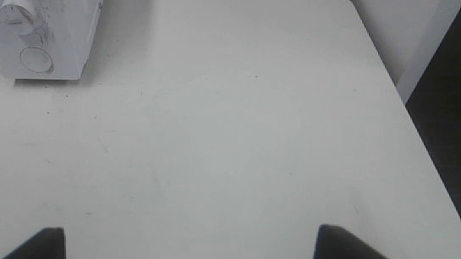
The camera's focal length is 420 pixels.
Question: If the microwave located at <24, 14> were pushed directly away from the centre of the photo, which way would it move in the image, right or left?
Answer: left

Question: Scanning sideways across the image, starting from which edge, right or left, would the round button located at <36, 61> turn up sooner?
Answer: left

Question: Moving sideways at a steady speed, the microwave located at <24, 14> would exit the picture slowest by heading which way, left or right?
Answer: right

